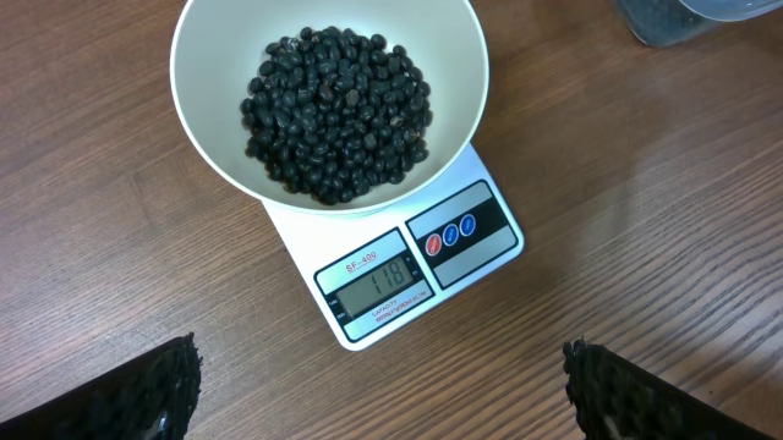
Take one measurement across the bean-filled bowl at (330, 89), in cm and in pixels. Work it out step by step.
Physical size: about 15.9 cm
Edge pixels: (176, 106), (483, 106)
Size in pixels = 483 - 176 = 307 px
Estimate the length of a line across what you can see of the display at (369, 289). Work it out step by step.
Physical size: about 5.1 cm
Edge pixels: (342, 306), (406, 267)
Size in pixels = sqrt((406 - 342)^2 + (306 - 267)^2) = 75 px
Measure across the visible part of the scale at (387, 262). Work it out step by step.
Physical size: about 15.1 cm
Edge pixels: (305, 280), (491, 179)
Size in pixels = sqrt((491 - 305)^2 + (280 - 179)^2) = 212 px
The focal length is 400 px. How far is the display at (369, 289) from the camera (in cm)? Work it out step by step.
Distance = focal length * physical size / size in pixels = 400 * 5.1 / 75 = 27.2 cm
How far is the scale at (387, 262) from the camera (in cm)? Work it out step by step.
Distance = focal length * physical size / size in pixels = 400 * 15.1 / 212 = 28.5 cm
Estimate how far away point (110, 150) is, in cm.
29.6
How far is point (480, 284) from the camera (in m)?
0.301
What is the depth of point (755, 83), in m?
0.348
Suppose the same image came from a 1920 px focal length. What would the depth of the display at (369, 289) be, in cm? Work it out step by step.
Distance = focal length * physical size / size in pixels = 1920 * 5.1 / 75 = 130.6 cm
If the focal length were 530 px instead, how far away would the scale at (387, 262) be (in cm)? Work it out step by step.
Distance = focal length * physical size / size in pixels = 530 * 15.1 / 212 = 37.8 cm
